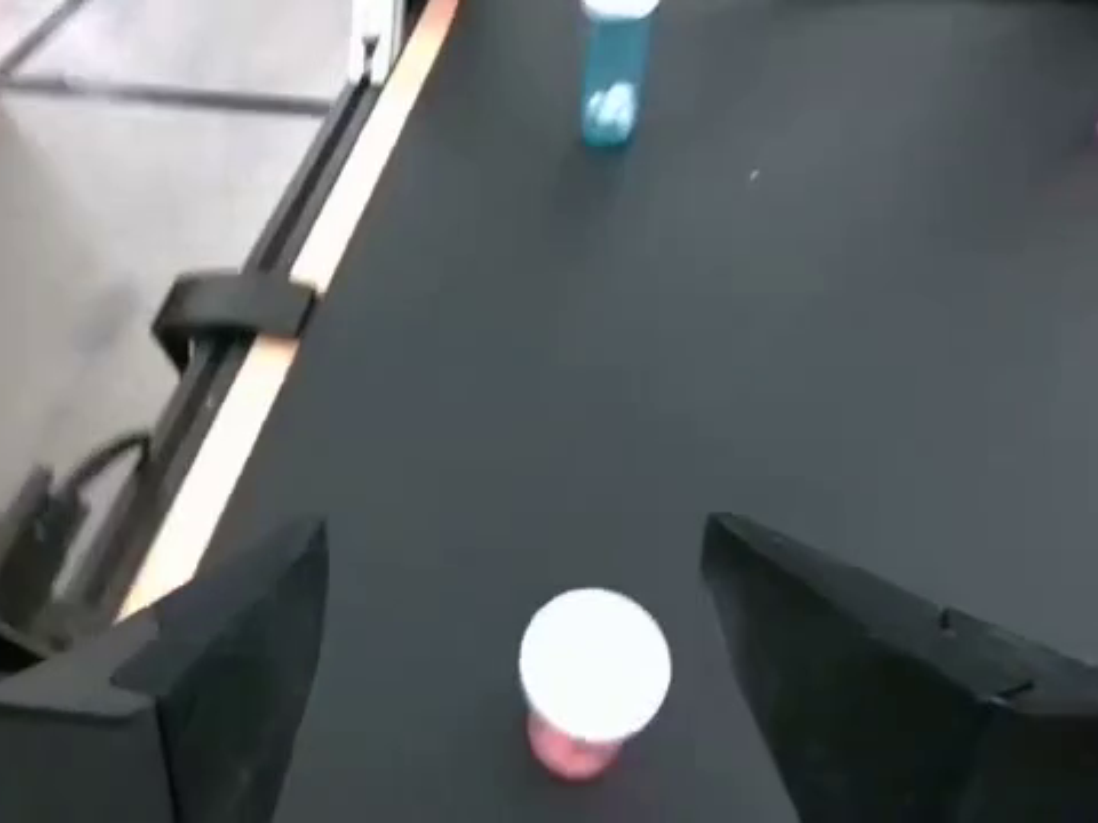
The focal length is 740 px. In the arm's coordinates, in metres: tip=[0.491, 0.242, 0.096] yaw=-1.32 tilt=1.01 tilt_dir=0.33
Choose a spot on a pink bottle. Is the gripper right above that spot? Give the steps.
Pink bottle: at (593, 677)
Going straight down, the gripper lands at: (522, 634)
Gap right in the image: about 0.012 m
Gap up in the image: about -0.008 m
Image right, in the arm's axes = (cos(yaw), sin(yaw)) = (cos(-1.32), sin(-1.32)) = (0.248, -0.969)
Image up, in the arm's axes = (-sin(yaw), cos(yaw)) = (0.969, 0.248)
Move = gap right * image right + gap up * image up = 0.012 * (0.248, -0.969) + (-0.008) * (0.969, 0.248) = (-0.005, -0.014) m
New position = tip + move = (0.491, 0.242) + (-0.005, -0.014) = (0.486, 0.228) m
Distance to move = sqrt((-0.005)^2 + (-0.014)^2) = 0.015 m
Lined up (within 0.02 m)? 0.015 < 0.02, so yes
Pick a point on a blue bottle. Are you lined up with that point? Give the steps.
Blue bottle: at (616, 72)
Going straight down, the gripper lands at: (522, 634)
Gap right in the image: about 0.050 m
Gap up in the image: about 0.231 m
Image right, in the arm's axes = (cos(yaw), sin(yaw)) = (cos(-1.32), sin(-1.32)) = (0.248, -0.969)
Image up, in the arm's axes = (-sin(yaw), cos(yaw)) = (0.969, 0.248)
Move = gap right * image right + gap up * image up = 0.050 * (0.248, -0.969) + 0.231 * (0.969, 0.248) = (0.236, 0.009) m
New position = tip + move = (0.491, 0.242) + (0.236, 0.009) = (0.727, 0.251) m
Distance to move = sqrt(0.236^2 + 0.009^2) = 0.236 m
Lined up (within 0.02 m)? 0.236 >= 0.02, so no
